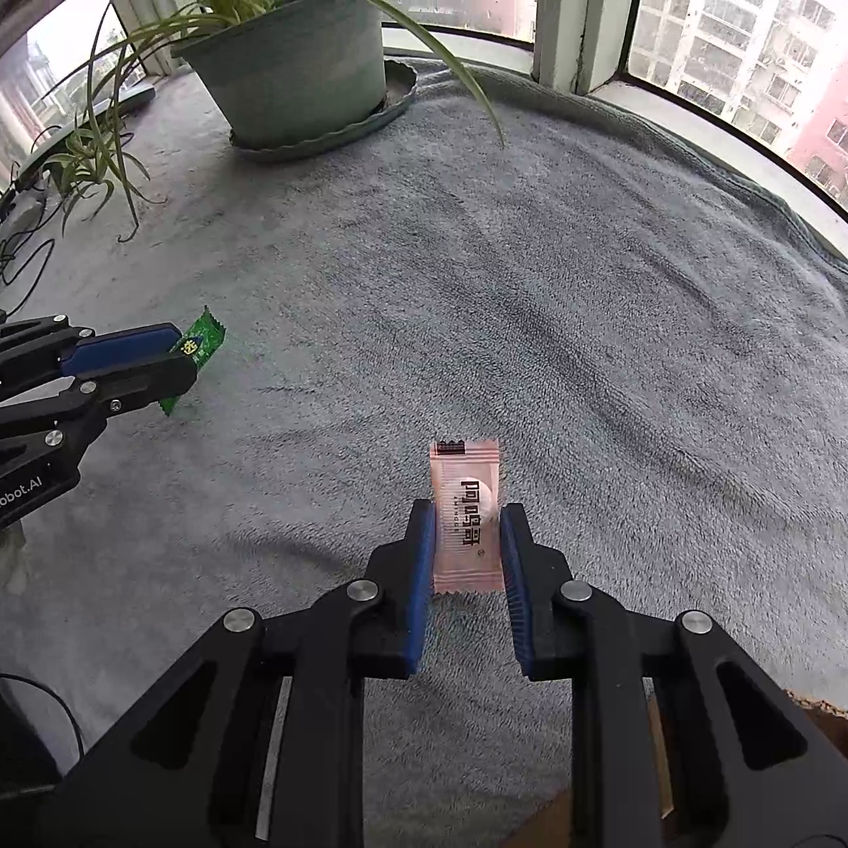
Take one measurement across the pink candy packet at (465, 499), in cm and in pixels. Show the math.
Real size ~ 4.9 cm
Edge pixels: (464, 441), (468, 591)
Size in pixels = sqrt((468 - 464)**2 + (591 - 441)**2) = 150 px
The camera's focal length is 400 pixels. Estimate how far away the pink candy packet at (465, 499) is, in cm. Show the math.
Distance from the camera = focal length * real size / size in pixels = 400 * 4.9 / 150 = 13.1 cm
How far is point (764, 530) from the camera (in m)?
0.14
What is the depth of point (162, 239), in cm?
21.1
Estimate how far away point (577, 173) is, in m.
0.20
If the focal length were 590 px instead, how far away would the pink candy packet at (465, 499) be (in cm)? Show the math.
Distance from the camera = focal length * real size / size in pixels = 590 * 4.9 / 150 = 19.3 cm
